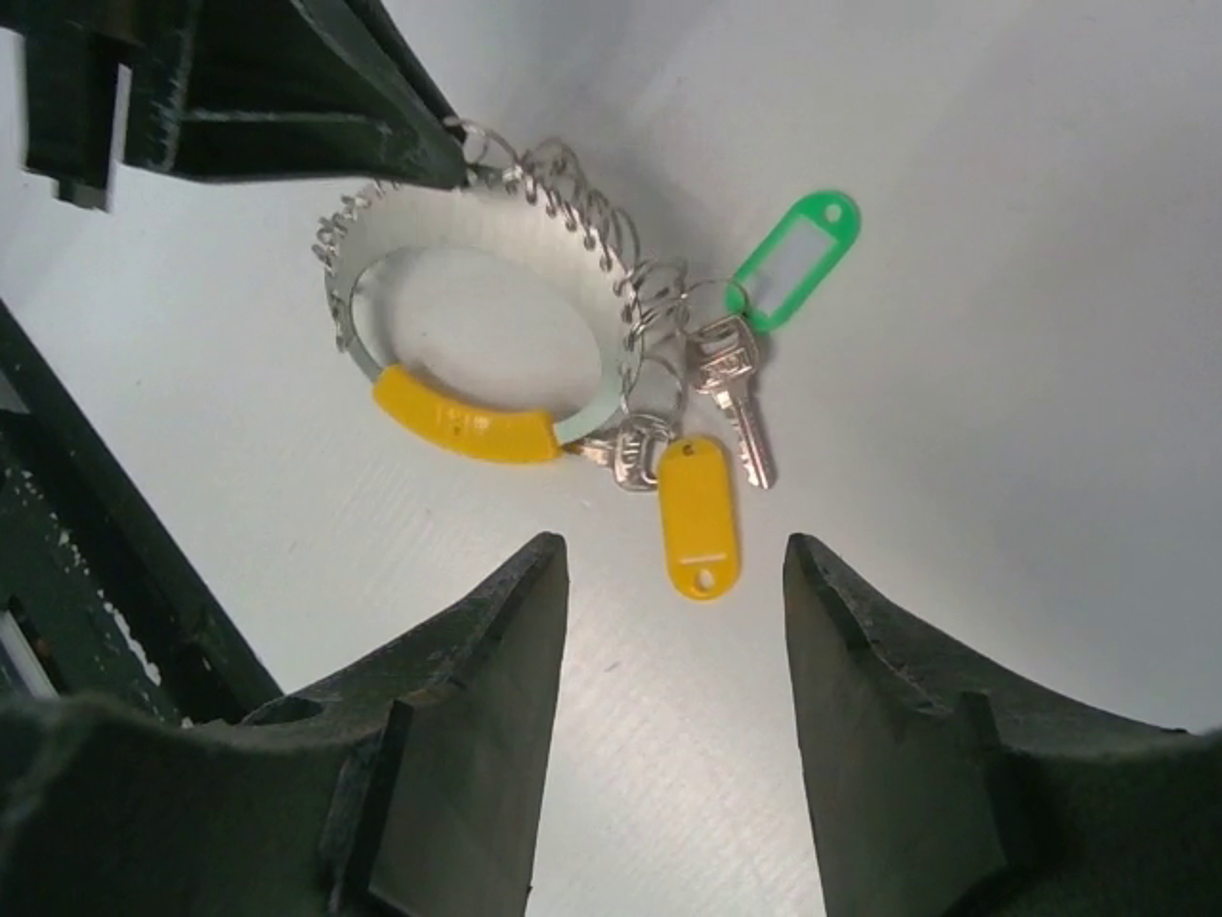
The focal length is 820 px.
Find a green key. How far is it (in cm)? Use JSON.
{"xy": [797, 262], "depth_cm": 24.5}
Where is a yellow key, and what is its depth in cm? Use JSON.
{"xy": [697, 520], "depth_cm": 24.2}
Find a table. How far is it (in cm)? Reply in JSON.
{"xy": [1108, 384], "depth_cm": 21.0}
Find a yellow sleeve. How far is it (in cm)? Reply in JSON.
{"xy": [461, 432], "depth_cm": 27.1}
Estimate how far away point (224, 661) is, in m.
0.315
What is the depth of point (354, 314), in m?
0.305
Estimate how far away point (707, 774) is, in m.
0.235
